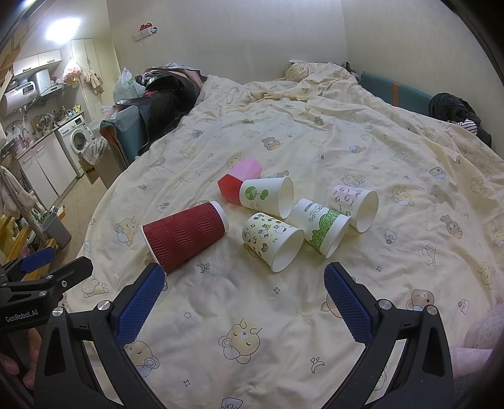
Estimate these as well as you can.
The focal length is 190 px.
**Question:** From the camera's point of view, which is nearer: the animal-print cup seen at (x=357, y=203) or the bear-print quilt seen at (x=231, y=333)?
[A] the animal-print cup
[B] the bear-print quilt
**Answer:** B

**Question:** What gripper opening do I need for the red ribbed cup seen at (x=175, y=238)?
[A] 67 millimeters
[B] 96 millimeters
**Answer:** A

**Question:** how far the animal-print cup seen at (x=357, y=203) from the red ribbed cup seen at (x=175, y=238)
[A] 269 millimeters
[B] 384 millimeters
**Answer:** A

